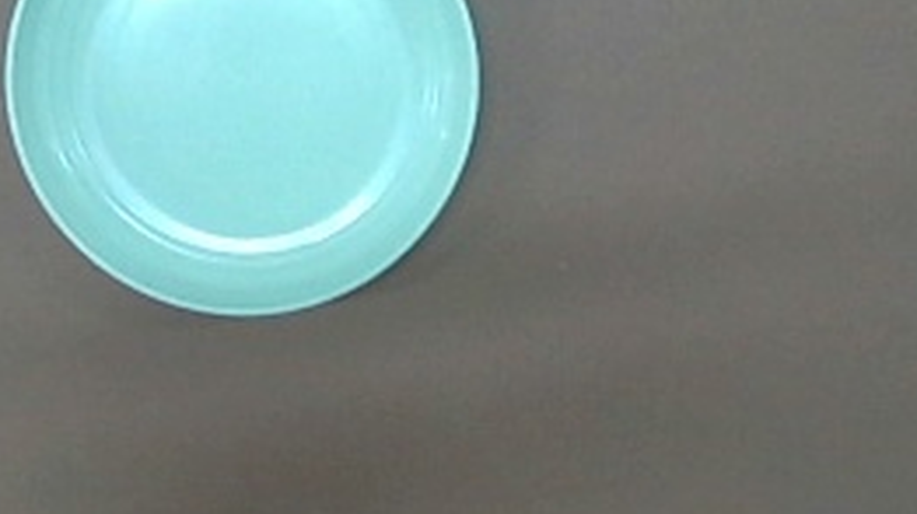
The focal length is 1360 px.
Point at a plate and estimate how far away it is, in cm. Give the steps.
Pixel: (243, 61)
Opposite edges: (8, 78), (477, 78)
Apparent span = 477 − 8 = 469 px
Real span ≈ 19.6 cm
Distance = focal length × real span ÷ apparent span = 1360 × 19.6 ÷ 469 = 56.8 cm
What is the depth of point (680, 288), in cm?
60.6
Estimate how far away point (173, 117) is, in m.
0.589
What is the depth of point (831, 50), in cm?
59.4
